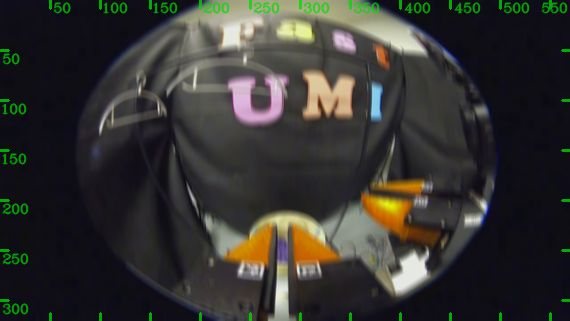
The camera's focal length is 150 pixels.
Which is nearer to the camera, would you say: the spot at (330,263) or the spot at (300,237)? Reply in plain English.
It's the spot at (330,263).

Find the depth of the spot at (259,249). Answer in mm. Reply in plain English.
Around 92 millimeters.

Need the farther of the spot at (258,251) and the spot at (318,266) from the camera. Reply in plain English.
My answer is the spot at (258,251).

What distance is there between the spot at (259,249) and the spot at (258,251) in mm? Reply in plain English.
approx 4 millimeters

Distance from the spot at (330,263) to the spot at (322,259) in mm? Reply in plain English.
I'd say 16 millimeters.

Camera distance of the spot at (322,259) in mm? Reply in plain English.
I'd say 77 millimeters.

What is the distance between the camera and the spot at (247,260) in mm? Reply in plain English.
It's roughly 72 millimeters from the lens.

